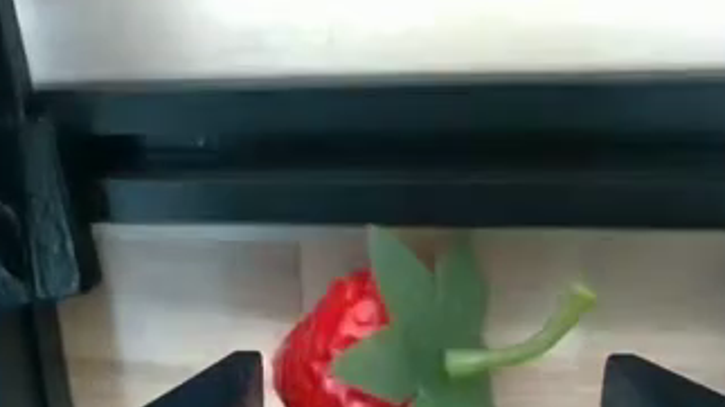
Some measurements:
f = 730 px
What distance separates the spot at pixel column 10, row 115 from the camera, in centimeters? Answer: 9.9 cm
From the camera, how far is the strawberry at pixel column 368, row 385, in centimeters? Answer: 10.6 cm
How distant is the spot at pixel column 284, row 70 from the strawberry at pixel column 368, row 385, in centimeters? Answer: 5.0 cm
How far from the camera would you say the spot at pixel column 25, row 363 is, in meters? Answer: 0.125 m
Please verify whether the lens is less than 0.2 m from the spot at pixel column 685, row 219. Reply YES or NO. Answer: YES
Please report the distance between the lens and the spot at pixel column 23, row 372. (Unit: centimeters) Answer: 12.5 cm
